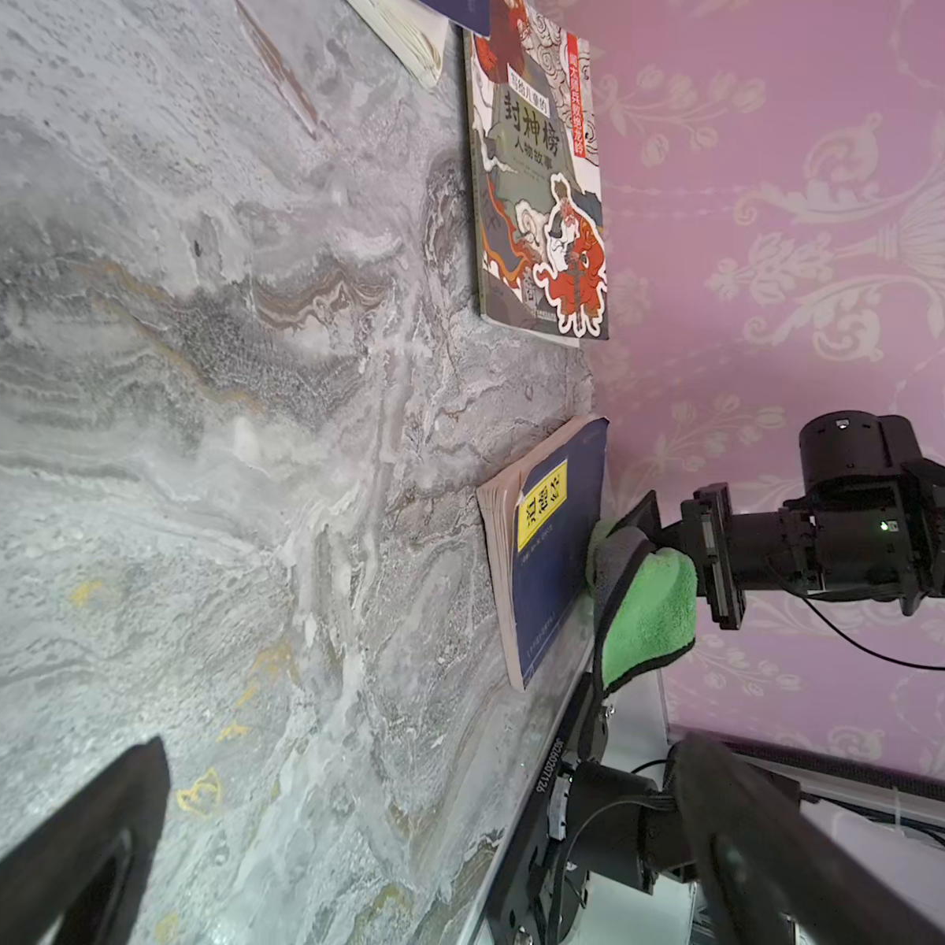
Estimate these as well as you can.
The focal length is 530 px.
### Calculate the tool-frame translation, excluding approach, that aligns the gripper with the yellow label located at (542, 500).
right: 8.9 centimetres, down: 11.3 centimetres

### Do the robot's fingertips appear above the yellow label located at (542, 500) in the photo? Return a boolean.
false

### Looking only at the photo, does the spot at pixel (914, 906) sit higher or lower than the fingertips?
lower

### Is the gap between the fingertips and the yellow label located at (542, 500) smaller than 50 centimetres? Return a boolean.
true

